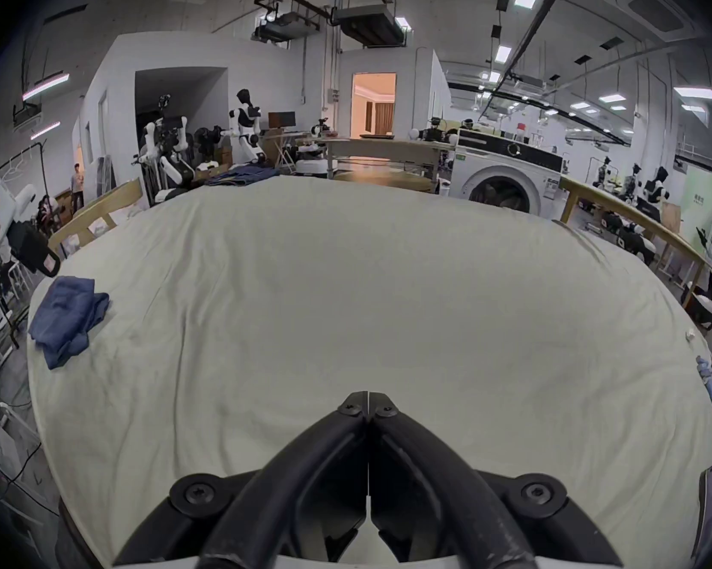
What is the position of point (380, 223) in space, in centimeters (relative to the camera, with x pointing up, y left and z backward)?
(13.5, -5.3, -52.6)

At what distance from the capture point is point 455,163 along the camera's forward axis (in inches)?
42.76

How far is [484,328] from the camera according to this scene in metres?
0.263

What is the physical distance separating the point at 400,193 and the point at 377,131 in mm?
6308

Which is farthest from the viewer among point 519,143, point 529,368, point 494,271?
point 519,143

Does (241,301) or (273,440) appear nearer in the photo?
(273,440)

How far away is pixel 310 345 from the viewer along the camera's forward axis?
0.245 meters

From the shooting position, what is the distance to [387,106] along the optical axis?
530.3 centimetres

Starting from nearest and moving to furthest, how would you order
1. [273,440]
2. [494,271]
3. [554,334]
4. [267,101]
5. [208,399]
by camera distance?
[273,440], [208,399], [554,334], [494,271], [267,101]

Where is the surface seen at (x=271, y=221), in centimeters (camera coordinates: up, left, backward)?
(14.3, 19.4, -52.3)

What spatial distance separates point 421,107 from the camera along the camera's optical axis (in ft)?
15.198

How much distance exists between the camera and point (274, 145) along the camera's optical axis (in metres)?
3.945

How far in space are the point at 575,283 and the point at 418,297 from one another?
13.72 inches

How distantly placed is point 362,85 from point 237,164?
439.2 cm

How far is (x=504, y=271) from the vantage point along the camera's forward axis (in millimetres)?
374

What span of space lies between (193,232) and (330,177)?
1.437 m

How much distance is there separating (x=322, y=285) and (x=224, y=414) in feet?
0.668

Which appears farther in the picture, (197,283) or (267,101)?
(267,101)

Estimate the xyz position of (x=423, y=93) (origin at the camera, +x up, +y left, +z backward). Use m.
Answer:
(4.505, -1.512, -4.412)

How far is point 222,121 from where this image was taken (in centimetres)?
362.7

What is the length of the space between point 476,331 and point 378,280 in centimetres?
15.0

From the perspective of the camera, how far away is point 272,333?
25.5 centimetres

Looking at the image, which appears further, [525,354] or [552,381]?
[525,354]
